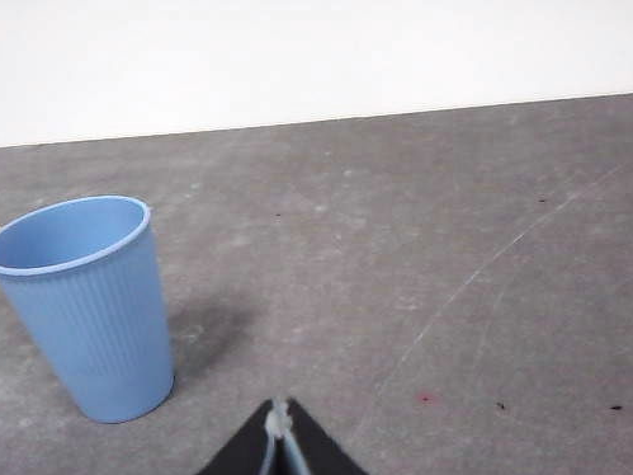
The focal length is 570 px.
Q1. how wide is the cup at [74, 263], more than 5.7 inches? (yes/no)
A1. no

